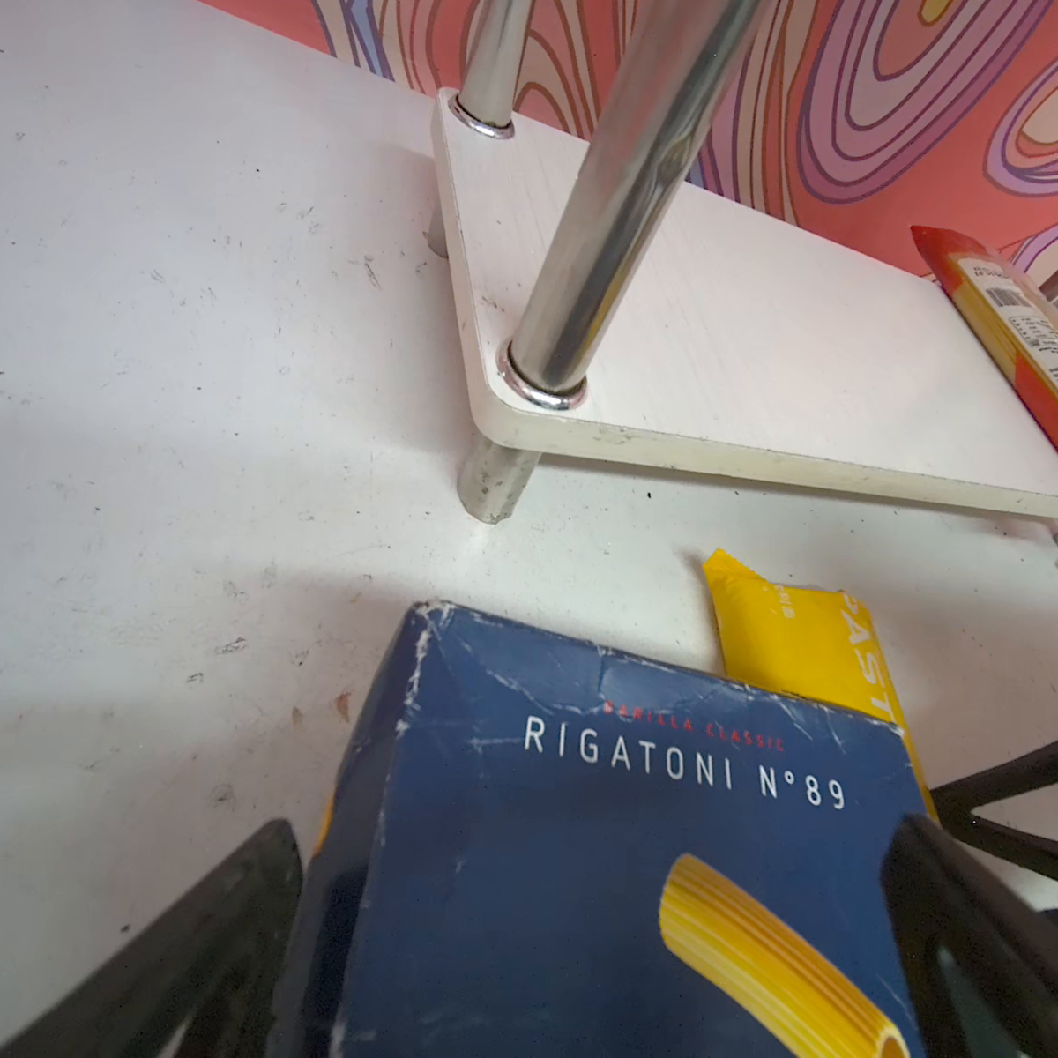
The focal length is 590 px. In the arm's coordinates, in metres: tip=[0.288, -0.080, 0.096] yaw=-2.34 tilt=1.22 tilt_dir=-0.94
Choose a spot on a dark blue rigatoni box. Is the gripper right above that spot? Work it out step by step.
Dark blue rigatoni box: pixel (592, 872)
Where the gripper would land: (537, 886)
Gap right in the picture ~ 0.011 m
Gap up in the picture ~ 0.004 m
Picture right, in the arm's axes = (cos(yaw), sin(yaw)) = (cos(-2.34), sin(-2.34)) = (-0.696, -0.718)
Picture up, in the arm's axes = (-sin(yaw), cos(yaw)) = (0.718, -0.696)
Move = gap right * picture right + gap up * picture up = 0.011 * (-0.696, -0.718) + 0.004 * (0.718, -0.696) = (-0.005, -0.011) m
Target = tip + move = (0.288, -0.080) + (-0.005, -0.011) = (0.283, -0.091) m
Distance to move = sqrt((-0.005)**2 + (-0.011)**2) = 0.012 m
Lined up (within 0.02 m)? 0.012 < 0.02, so yes
